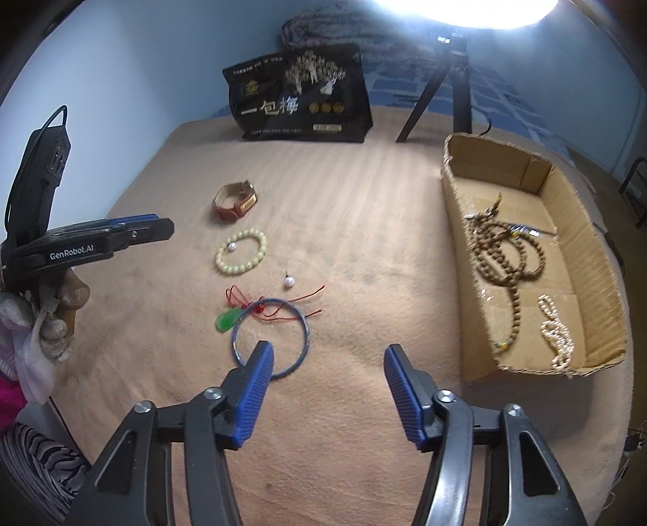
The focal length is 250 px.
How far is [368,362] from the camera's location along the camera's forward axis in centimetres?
18.8

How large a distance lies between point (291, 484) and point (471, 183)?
1.227 ft

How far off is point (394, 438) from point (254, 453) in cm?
11.1

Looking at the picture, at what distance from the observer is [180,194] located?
350 millimetres

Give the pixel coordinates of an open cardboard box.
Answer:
[457,227]

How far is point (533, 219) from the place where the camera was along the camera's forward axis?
223 millimetres

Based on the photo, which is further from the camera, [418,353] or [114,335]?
[114,335]

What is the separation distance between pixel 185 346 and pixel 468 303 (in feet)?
0.842

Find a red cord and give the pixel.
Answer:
(259, 309)

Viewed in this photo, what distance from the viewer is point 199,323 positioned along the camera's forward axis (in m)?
0.226

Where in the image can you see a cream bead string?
[556,331]

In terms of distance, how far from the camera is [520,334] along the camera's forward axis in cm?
16.5

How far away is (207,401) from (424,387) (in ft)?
0.249

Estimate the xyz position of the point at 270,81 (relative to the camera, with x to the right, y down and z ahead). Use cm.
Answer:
(-9.0, -32.5, 30.2)

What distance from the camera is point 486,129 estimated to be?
34.4 centimetres

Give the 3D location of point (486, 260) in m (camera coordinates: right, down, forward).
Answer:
(0.156, -0.020, 0.205)

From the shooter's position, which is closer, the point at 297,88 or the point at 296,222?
the point at 296,222

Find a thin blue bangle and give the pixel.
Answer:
(270, 338)

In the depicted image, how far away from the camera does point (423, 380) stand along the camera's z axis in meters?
0.084

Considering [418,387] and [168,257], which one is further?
[168,257]

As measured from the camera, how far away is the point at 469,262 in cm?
15.3

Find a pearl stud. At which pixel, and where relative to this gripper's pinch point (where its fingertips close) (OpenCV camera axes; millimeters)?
(288, 281), offset (-35, -36, 99)
